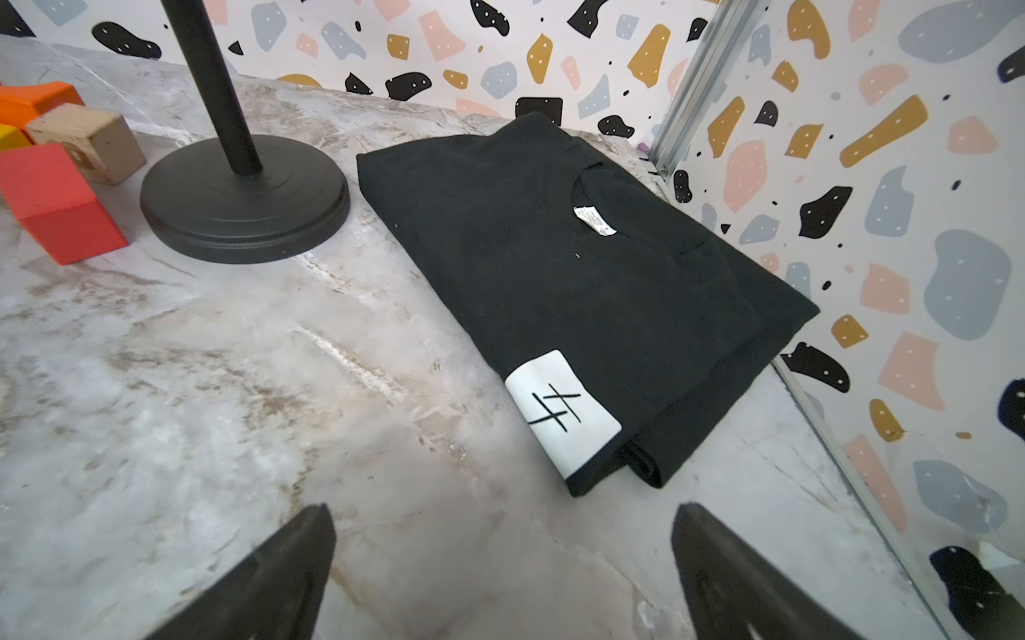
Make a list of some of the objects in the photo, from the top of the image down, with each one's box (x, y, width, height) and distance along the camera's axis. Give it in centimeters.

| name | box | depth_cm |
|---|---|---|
| black round stand | [140, 0, 210, 263] | 20.9 |
| wooden block | [27, 104, 119, 81] | 20.9 |
| folded black t-shirt | [357, 114, 461, 381] | 20.8 |

